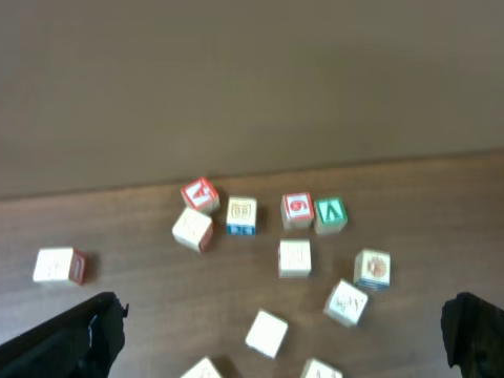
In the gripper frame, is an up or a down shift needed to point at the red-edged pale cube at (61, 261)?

Down.

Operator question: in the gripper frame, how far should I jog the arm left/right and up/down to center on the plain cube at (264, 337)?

Left: 0.9 in; down: 7.1 in.

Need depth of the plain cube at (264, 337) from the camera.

Roughly 12.0 in.

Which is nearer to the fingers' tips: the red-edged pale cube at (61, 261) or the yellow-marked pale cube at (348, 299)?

The yellow-marked pale cube.

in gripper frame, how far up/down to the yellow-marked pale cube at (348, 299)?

Down: 6.6 in.

